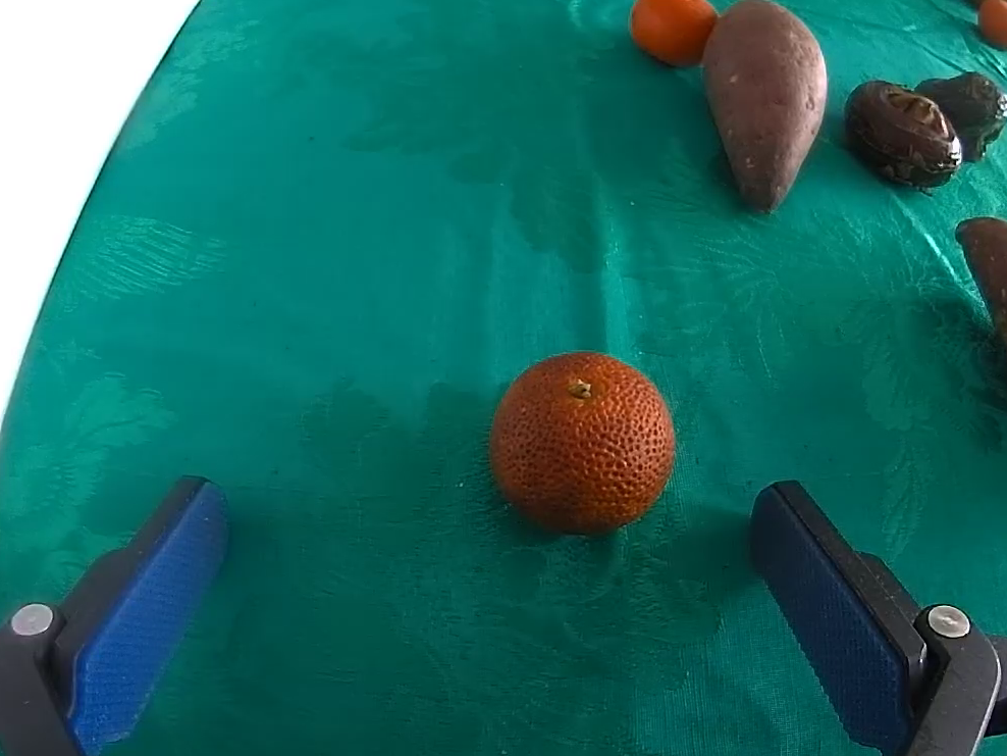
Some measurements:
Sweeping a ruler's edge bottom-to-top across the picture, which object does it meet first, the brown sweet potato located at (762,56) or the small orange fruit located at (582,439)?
The small orange fruit
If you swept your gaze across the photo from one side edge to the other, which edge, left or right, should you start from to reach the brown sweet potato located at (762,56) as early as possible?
Right
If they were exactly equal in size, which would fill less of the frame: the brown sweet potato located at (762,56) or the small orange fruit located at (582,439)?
The brown sweet potato
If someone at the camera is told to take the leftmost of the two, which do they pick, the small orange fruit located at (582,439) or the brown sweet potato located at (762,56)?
The small orange fruit
